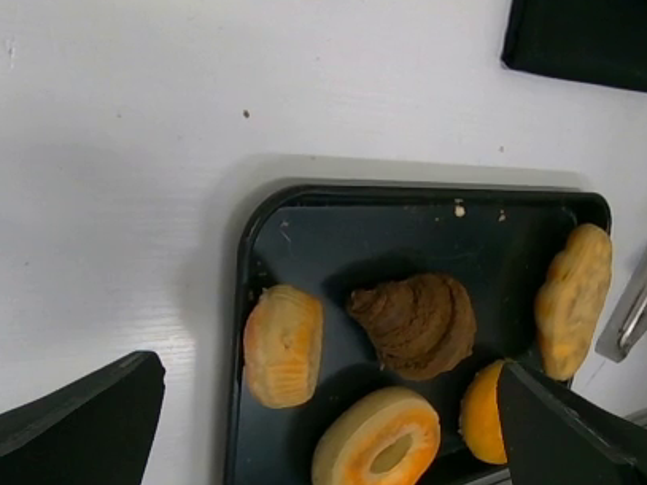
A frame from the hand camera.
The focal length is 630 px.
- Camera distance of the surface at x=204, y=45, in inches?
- about 11.9 inches
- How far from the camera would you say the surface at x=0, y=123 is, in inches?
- about 10.3 inches
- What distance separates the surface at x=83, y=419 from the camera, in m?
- about 0.103 meters
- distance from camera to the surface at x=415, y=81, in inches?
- about 15.0 inches
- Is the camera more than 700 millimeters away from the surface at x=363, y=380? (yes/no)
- no
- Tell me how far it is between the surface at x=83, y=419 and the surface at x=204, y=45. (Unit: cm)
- about 23.4 centimeters
